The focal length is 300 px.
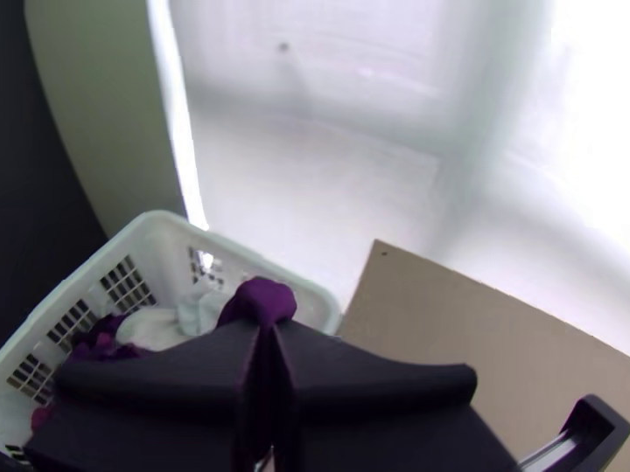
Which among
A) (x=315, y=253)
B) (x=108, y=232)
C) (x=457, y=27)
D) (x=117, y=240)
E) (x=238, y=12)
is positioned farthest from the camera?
(x=108, y=232)

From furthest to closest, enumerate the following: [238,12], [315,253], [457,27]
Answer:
[315,253], [238,12], [457,27]

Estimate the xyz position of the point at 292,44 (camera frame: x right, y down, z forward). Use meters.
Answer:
(-0.021, -0.277, 0.373)

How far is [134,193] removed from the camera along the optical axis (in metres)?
0.739

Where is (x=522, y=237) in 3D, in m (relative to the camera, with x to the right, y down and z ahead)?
(0.387, 0.000, 0.461)

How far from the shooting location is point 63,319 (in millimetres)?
373

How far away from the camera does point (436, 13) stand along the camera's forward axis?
11.25 inches

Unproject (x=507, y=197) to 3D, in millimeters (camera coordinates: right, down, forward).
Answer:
(326, -64, 427)

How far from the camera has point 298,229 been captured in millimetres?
645

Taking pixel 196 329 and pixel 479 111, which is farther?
pixel 196 329

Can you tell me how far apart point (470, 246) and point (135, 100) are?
0.733 meters

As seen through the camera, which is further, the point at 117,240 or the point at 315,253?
the point at 315,253

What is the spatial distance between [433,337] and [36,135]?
1.137m

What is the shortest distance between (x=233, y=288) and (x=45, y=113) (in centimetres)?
82.8

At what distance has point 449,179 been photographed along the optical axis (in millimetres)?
453

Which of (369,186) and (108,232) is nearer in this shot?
(369,186)

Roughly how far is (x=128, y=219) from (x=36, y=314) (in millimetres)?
597

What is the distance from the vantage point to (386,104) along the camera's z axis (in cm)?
40.2

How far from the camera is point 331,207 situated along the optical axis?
575mm

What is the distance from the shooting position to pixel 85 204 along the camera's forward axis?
887 mm

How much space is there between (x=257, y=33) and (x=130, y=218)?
74.5 cm

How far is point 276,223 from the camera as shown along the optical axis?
65.5 centimetres

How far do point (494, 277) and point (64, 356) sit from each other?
2.790ft
